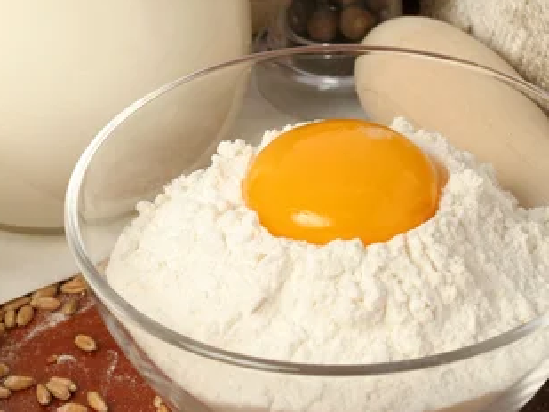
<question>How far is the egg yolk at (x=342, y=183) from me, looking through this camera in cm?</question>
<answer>66.1</answer>
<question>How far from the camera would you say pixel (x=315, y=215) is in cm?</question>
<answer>65.7</answer>
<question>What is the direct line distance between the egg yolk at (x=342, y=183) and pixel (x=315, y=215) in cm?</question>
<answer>1.1</answer>
